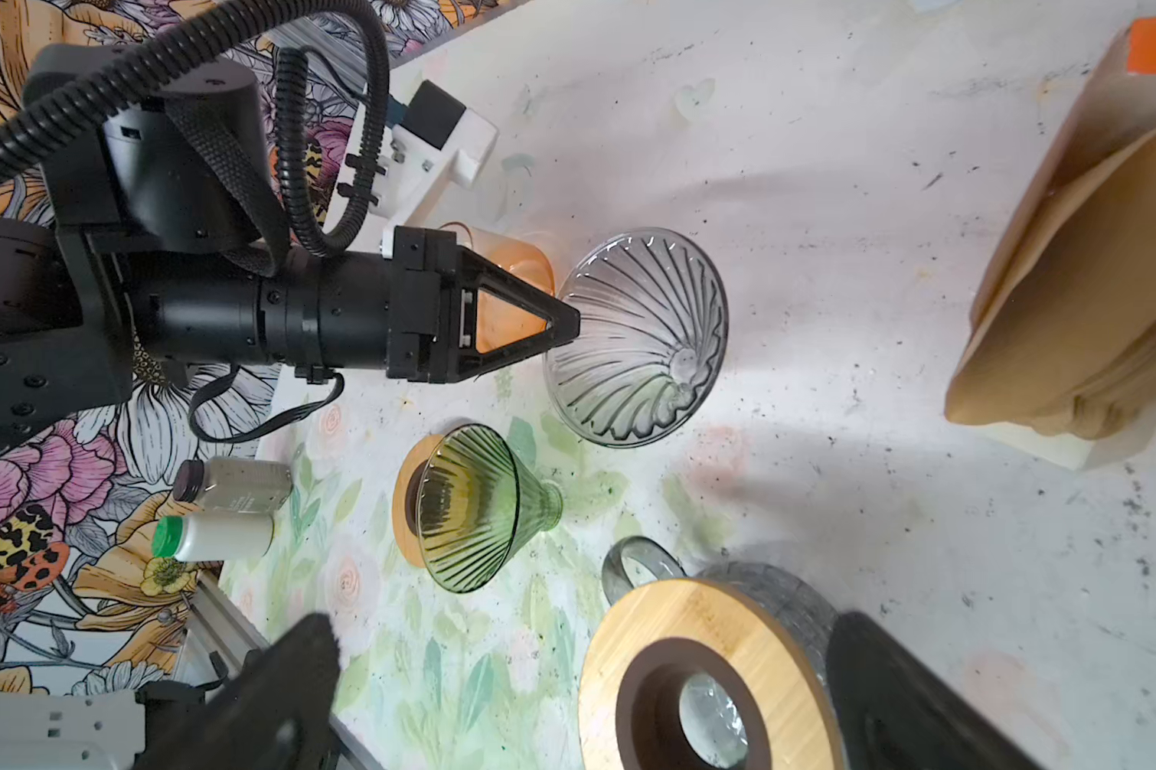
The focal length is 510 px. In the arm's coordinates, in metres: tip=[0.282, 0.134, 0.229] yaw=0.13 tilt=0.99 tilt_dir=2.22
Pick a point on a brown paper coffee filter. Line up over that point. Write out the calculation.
Brown paper coffee filter: pixel (1129, 216)
Going straight down, the gripper lands at: (842, 578)
Error right in the image ≈ 0.119 m
Error up in the image ≈ 0.105 m
Image right, in the arm's axes = (cos(yaw), sin(yaw)) = (cos(0.13), sin(0.13)) = (0.992, 0.130)
Image up, in the arm's axes = (-sin(yaw), cos(yaw)) = (-0.130, 0.992)
Move = error right × image right + error up × image up = 0.119 × (0.992, 0.130) + 0.105 × (-0.130, 0.992) = (0.104, 0.120) m
New position = tip + move = (0.282, 0.134) + (0.104, 0.120) = (0.386, 0.254) m
Length of the move = √(0.104² + 0.120²) = 0.159 m
Lined up to begin with (within 0.02 m)? 0.159 ≥ 0.02, so no
